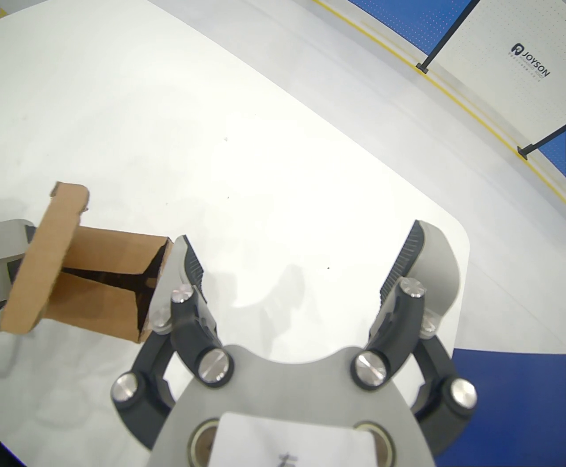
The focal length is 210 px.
The camera sees the spot at pixel <209, 128> at a depth of 0.34 m.
Along the optical axis, the spot at pixel <499, 86> is offset behind the spot at pixel <364, 131> by 0.48 m.
The spot at pixel <518, 243> has a depth from the camera of 1.66 m.
In the real scene, the spot at pixel <473, 177> and the spot at pixel <209, 128> are separated by 2.25 m, point to point.
distance from the spot at pixel <364, 131> to the spot at pixel <499, 86> is roughly 1.79 m
The z-distance from the camera to the spot at pixel <381, 138> is 1.60 m.
When the spot at pixel <473, 177> and the spot at pixel <284, 342> are compared by distance to the camera, the closer is the spot at pixel <284, 342>.
The direct distance between the spot at pixel <381, 138> and the spot at pixel <518, 243> works out to 1.42 m.
